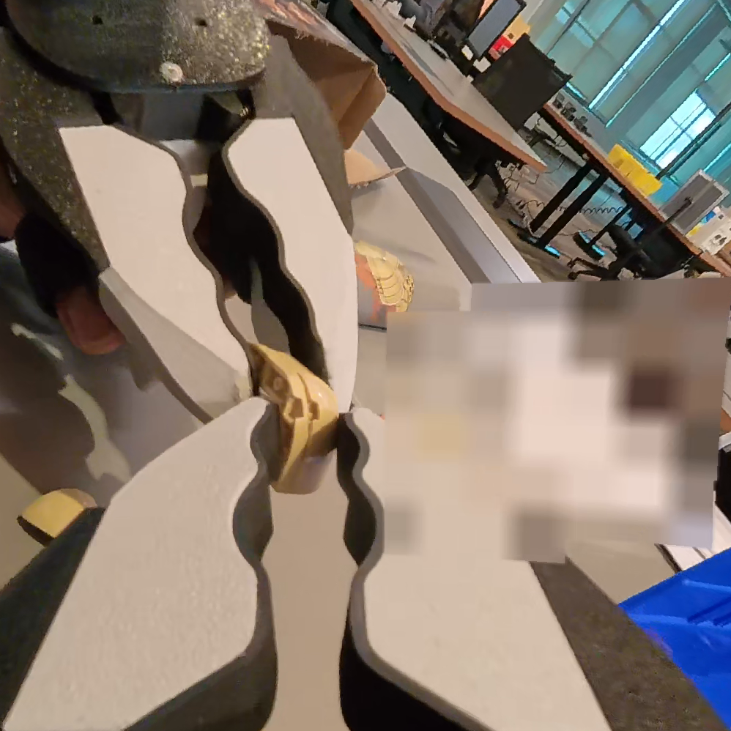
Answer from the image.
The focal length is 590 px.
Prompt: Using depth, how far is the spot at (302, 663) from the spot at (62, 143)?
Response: 17 cm

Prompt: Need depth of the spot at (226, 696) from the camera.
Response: 6 cm

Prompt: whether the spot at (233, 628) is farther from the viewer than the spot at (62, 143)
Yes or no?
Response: no

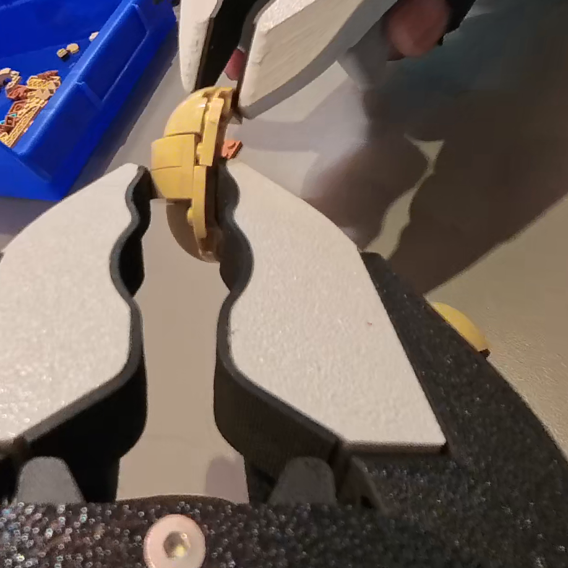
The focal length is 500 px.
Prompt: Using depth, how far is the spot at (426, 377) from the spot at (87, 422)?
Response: 5 cm

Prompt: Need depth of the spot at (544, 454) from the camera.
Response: 7 cm

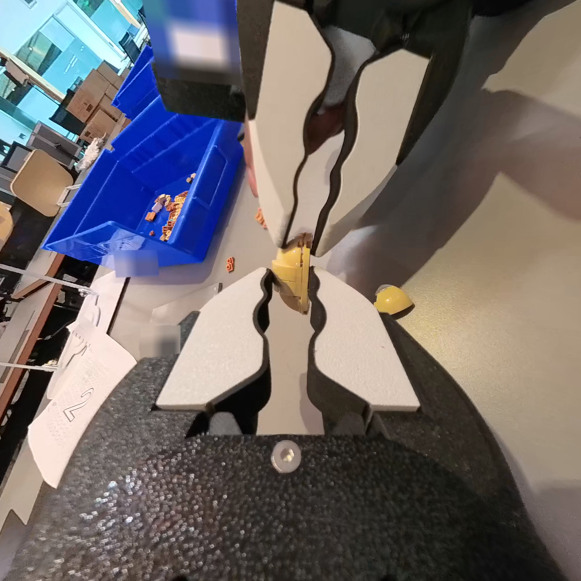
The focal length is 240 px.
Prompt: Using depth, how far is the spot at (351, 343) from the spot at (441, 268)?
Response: 10 cm

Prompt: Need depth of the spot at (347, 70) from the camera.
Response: 12 cm

